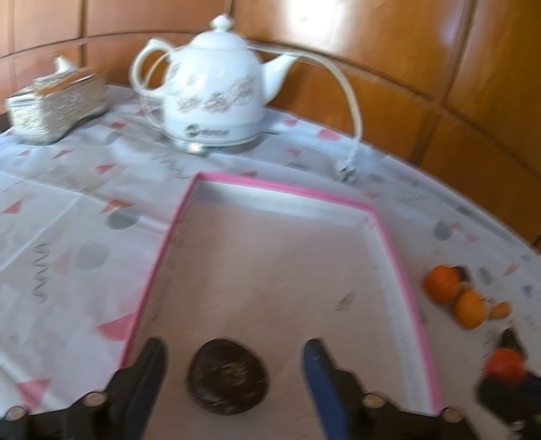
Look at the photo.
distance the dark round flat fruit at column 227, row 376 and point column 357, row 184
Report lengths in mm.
About 339 millimeters apart.
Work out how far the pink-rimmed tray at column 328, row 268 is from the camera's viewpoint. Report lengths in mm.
Maybe 242 millimeters.
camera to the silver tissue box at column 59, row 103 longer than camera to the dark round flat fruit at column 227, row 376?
Yes
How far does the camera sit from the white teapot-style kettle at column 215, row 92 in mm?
About 330 millimeters.
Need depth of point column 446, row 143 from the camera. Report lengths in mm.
440 millimeters from the camera.
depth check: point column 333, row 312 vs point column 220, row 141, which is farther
Point column 220, row 141 is deeper.
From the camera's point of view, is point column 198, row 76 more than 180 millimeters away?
Yes
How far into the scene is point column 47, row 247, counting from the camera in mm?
It's about 193 millimeters away.
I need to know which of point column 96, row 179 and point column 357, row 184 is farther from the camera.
Farther: point column 357, row 184
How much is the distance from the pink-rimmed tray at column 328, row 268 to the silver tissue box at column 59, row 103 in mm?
Estimated: 460 millimeters.
